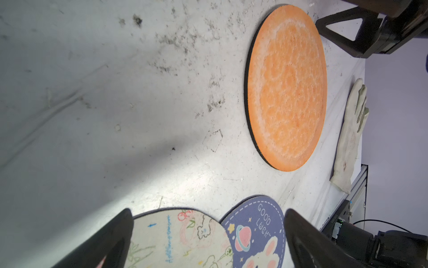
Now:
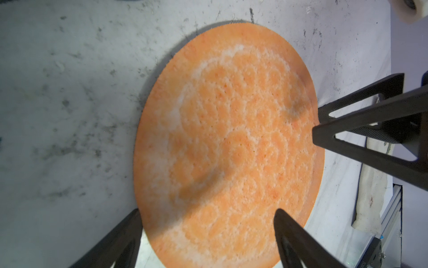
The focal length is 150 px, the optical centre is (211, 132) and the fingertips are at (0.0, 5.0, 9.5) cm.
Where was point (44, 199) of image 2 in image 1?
[157, 69]
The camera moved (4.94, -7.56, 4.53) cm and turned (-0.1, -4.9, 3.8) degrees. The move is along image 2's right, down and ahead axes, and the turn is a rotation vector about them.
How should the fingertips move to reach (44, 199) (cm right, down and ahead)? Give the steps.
In image 1: (157, 69)
Lens distortion: small, but non-square pixels can throw off triangulation
Depth ≈ 7.5 cm
Right of the camera ≈ -8.4 cm
Down from the camera ≈ 3.2 cm
From the fingertips = (right, down, depth) - fingertips = (-8.4, 3.2, 7.5) - (0.0, 5.0, 9.5) = (-8.4, -1.8, -2.0) cm
Would the fingertips close on that exact spot? no
